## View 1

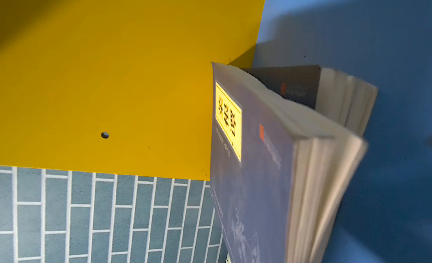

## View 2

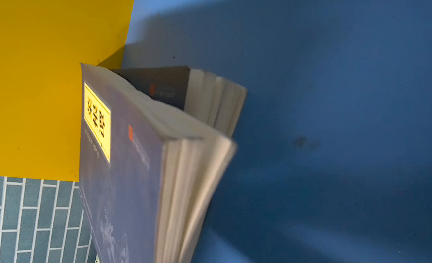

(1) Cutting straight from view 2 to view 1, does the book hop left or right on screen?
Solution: right
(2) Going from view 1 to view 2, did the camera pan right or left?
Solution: right
